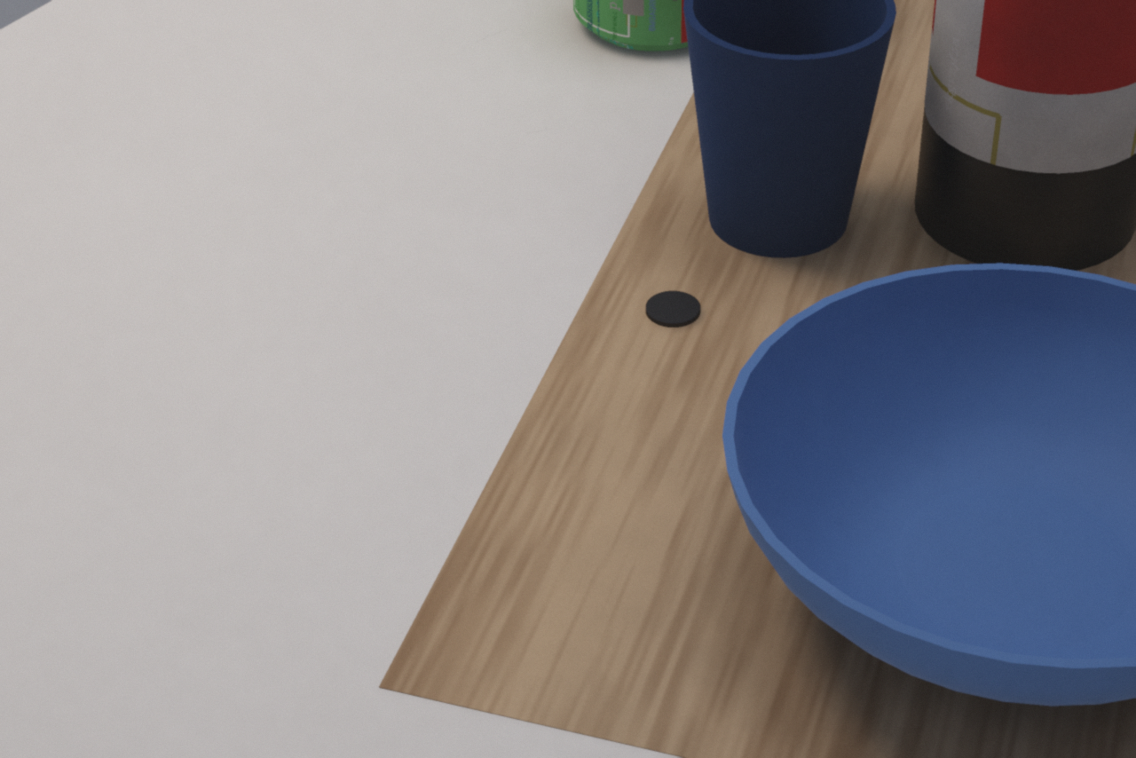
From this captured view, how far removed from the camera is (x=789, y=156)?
0.681 meters

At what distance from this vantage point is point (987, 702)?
552 millimetres

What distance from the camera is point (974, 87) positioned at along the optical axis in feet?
2.205

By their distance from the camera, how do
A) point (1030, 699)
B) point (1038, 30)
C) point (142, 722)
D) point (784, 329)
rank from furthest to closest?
point (1038, 30), point (784, 329), point (142, 722), point (1030, 699)

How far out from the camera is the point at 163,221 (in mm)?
737

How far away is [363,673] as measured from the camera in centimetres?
56.5

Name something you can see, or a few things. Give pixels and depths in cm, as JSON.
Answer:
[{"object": "cup", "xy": [784, 114], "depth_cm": 66.9}]

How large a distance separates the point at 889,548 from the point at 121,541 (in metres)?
0.220

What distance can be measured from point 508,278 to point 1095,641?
240 millimetres

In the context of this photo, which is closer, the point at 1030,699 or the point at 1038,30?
the point at 1030,699

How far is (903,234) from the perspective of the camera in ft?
2.369

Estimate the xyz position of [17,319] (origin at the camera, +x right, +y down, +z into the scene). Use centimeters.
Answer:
(-18.2, -2.0, 69.4)

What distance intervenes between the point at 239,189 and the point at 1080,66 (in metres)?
0.296

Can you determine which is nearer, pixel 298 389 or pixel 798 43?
pixel 298 389

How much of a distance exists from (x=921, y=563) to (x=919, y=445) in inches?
1.81

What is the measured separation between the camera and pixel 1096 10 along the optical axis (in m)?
0.641

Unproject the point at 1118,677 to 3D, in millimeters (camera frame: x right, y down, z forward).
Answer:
(131, 71, 500)

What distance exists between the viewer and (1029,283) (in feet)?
2.044
